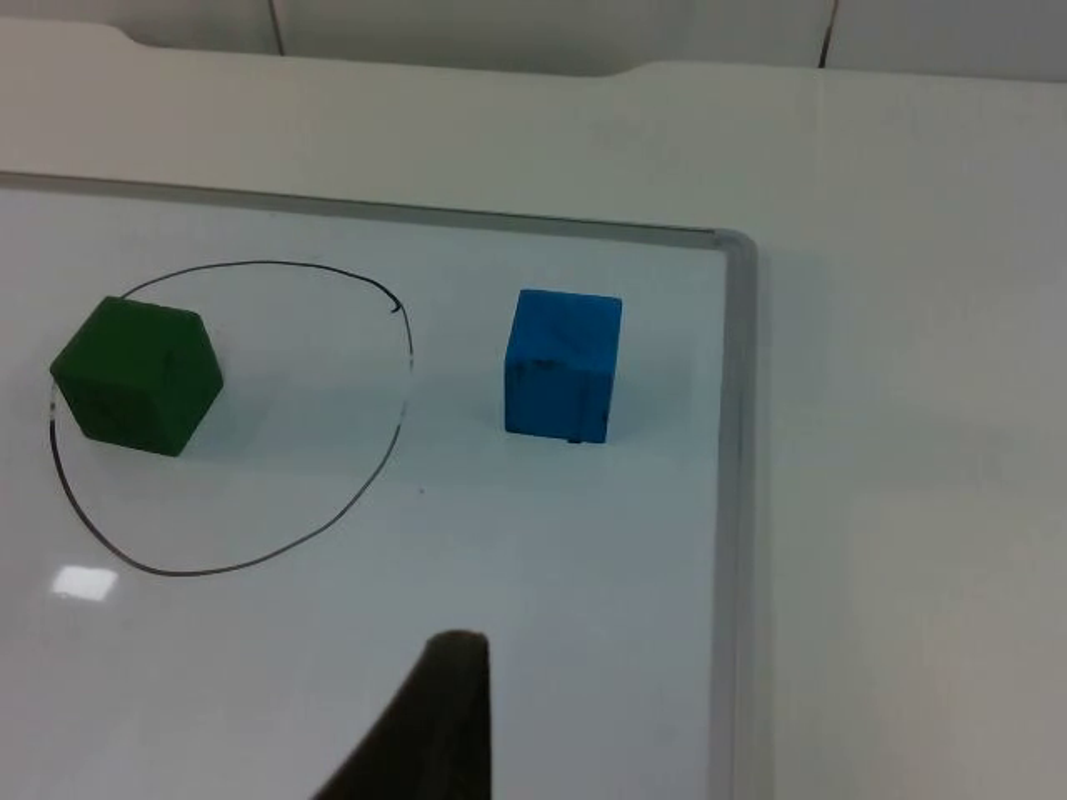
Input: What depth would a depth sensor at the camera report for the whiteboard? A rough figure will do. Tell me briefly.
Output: The z-distance from the camera to the whiteboard is 41 centimeters.
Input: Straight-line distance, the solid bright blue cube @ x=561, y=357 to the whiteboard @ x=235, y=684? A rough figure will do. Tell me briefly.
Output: From the solid bright blue cube @ x=561, y=357 to the whiteboard @ x=235, y=684 it is 19 centimeters.
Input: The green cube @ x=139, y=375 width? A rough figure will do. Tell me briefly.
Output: The green cube @ x=139, y=375 is roughly 7 centimeters across.
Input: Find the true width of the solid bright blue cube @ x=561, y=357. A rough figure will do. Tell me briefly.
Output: The physical width of the solid bright blue cube @ x=561, y=357 comes out to 5 centimeters.
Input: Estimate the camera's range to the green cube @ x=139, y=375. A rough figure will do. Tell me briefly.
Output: Seen from the camera, the green cube @ x=139, y=375 lies at a depth of 45 centimeters.
